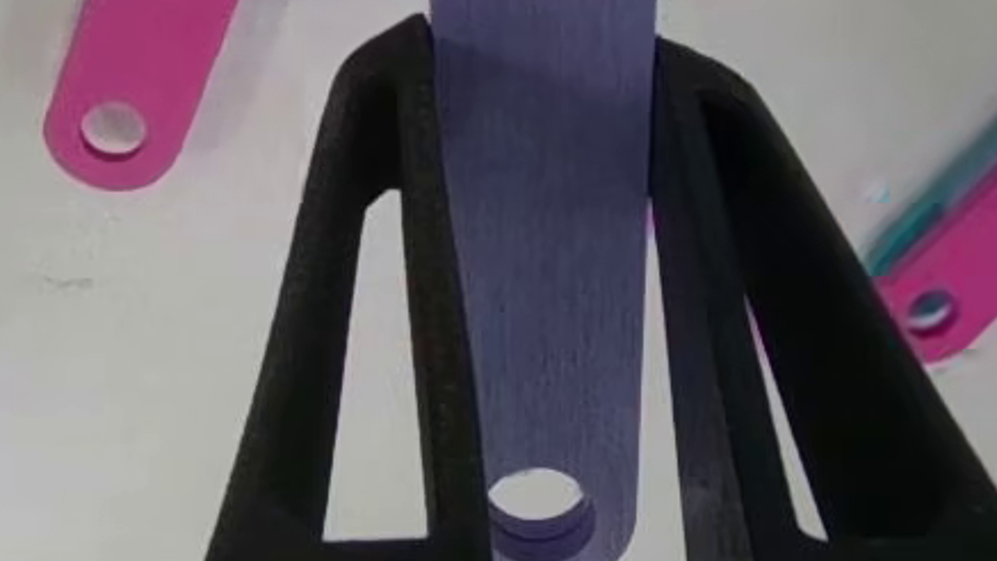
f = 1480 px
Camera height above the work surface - 212 millimetres
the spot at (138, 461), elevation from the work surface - 0 millimetres
